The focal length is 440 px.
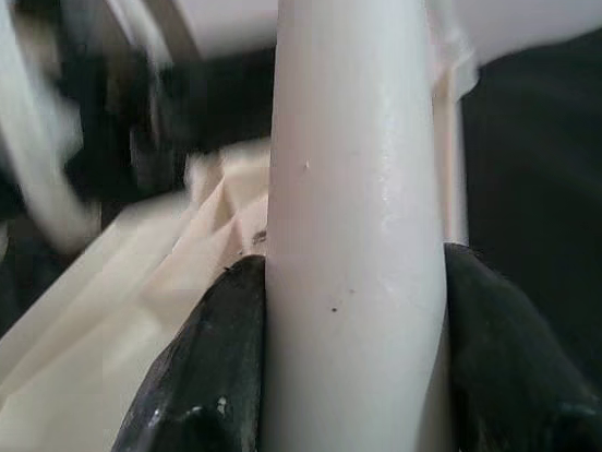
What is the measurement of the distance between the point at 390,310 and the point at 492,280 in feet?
0.060

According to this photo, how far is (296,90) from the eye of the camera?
0.086 meters

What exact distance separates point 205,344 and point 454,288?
4.1 cm

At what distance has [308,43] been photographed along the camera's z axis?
86mm

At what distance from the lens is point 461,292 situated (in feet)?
0.235

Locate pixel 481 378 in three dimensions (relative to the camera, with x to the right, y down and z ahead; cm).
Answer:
(2.6, 2.2, 6.3)

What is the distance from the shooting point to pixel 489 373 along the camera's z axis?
0.202ft

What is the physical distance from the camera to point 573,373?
0.183 ft

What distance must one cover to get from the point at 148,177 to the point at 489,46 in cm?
46.8

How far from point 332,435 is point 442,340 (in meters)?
0.023

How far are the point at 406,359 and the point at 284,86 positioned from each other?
5.6cm

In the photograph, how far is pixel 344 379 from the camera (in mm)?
67

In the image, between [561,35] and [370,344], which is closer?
[370,344]

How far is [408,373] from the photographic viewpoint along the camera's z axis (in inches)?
2.65

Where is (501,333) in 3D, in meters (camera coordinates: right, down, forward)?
(0.029, 0.015, 0.062)

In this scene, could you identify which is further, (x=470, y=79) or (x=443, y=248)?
(x=470, y=79)

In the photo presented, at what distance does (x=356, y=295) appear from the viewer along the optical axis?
0.227ft

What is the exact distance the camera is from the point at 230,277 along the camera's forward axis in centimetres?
8.1

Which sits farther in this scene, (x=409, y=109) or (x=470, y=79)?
(x=470, y=79)

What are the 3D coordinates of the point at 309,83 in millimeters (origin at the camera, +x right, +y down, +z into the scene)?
(2, -27, 84)

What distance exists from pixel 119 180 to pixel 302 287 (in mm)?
63
